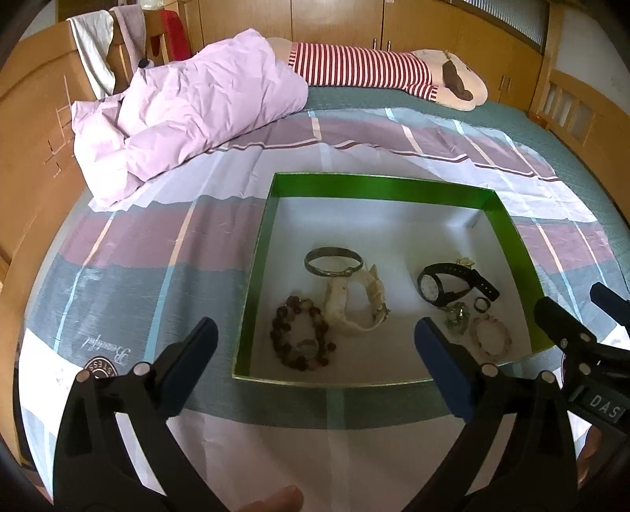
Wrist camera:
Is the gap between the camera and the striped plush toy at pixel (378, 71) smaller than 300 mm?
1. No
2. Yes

1. No

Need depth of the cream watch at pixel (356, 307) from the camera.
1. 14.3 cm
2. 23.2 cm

2. 23.2 cm

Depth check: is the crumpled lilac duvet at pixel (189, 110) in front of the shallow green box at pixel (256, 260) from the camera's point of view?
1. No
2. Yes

1. No

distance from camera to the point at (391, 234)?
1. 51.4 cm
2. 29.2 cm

2. 29.2 cm

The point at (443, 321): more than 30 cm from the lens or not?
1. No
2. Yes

1. No

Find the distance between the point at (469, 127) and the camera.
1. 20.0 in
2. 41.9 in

1. 20.0 in

